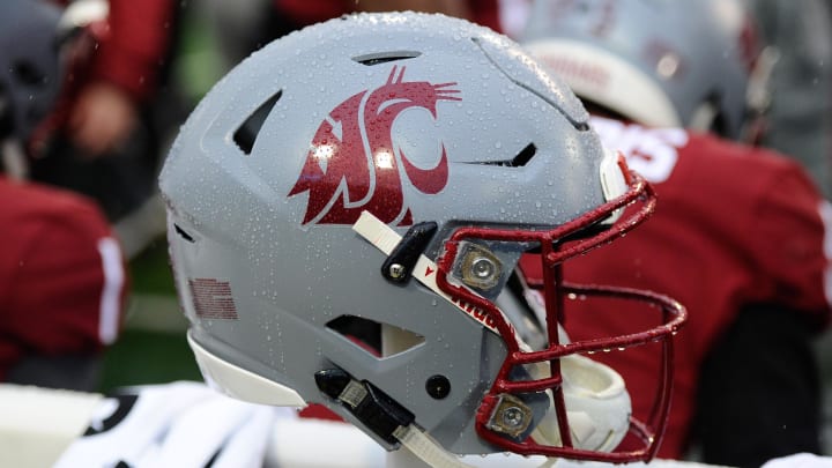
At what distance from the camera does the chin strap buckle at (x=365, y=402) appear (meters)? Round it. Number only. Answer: 1.2
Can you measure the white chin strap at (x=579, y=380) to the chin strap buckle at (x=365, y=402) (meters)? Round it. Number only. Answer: 0.2
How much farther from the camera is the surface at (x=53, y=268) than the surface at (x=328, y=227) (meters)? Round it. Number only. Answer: 0.5
